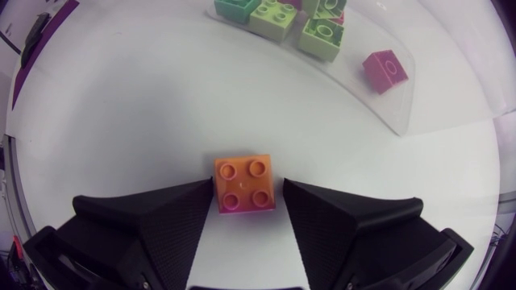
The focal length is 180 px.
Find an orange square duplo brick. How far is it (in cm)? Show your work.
Pixel: (244, 185)
Edge pixels: (214, 187), (273, 181)
Size in pixels = sqrt((273 - 214)^2 + (187 - 181)^2) = 59 px
True size ≈ 3.2 cm
Depth = focal length * true size / size in pixels = 180 * 3.2 / 59 = 9.8 cm
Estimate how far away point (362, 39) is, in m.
0.150
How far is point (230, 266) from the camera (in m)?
0.101
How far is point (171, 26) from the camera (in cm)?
15.1
